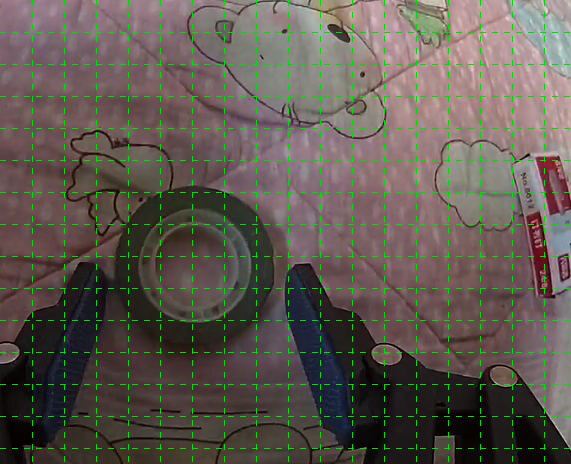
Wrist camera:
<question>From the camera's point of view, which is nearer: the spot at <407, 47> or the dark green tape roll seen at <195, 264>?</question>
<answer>dark green tape roll seen at <195, 264></answer>
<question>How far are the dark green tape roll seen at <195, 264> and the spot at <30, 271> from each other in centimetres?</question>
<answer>5.1</answer>
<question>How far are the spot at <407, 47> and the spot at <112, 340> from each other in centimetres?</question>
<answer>17.5</answer>
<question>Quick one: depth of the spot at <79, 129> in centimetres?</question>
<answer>12.0</answer>
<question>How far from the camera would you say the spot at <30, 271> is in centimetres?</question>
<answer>10.8</answer>
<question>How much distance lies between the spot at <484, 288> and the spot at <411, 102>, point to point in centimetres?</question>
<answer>8.8</answer>
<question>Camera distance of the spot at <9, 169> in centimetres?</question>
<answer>11.0</answer>
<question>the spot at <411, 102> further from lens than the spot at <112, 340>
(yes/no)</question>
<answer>Yes</answer>
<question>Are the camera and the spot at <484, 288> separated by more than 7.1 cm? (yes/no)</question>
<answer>Yes</answer>
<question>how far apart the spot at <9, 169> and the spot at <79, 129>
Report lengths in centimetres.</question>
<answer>2.7</answer>
